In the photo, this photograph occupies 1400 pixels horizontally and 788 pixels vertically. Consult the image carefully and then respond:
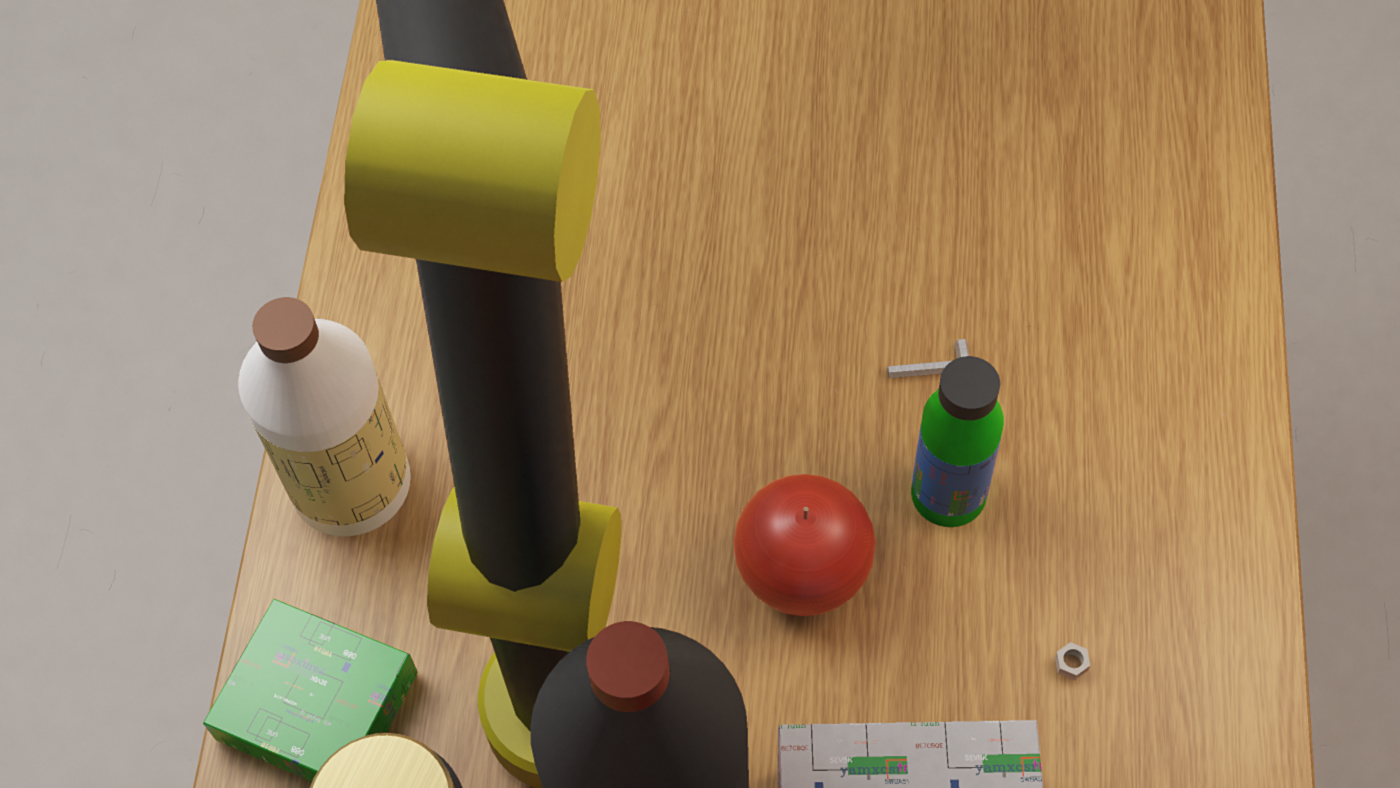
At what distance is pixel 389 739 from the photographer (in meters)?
0.92

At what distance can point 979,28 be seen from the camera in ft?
4.09

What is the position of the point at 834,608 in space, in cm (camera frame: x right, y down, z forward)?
(7.1, 11.3, 103.6)

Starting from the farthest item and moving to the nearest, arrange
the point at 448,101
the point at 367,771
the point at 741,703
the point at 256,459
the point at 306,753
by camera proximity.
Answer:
the point at 256,459 → the point at 306,753 → the point at 367,771 → the point at 741,703 → the point at 448,101

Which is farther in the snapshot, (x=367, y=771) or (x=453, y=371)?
(x=367, y=771)

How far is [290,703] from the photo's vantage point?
1015 mm

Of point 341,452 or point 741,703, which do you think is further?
point 341,452

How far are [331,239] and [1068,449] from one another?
0.46m

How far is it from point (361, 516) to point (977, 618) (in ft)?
1.11

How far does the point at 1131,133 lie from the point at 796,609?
0.39m

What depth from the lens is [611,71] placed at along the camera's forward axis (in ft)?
4.07

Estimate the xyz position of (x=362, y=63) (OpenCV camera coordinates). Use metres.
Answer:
(-0.215, -0.211, 1.249)

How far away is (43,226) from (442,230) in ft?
4.79

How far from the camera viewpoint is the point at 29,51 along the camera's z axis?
2.08 metres

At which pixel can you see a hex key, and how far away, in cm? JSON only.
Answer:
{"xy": [927, 367], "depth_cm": 112.4}

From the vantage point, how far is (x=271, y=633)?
3.392 ft

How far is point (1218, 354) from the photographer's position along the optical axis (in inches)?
44.51

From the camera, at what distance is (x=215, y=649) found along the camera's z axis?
1755mm
